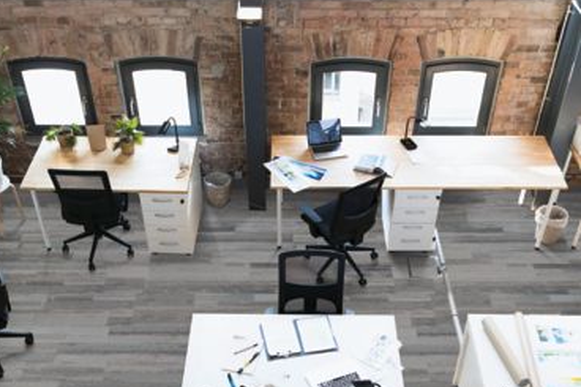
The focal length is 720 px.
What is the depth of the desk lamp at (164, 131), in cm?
671.5
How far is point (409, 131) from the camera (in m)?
6.562
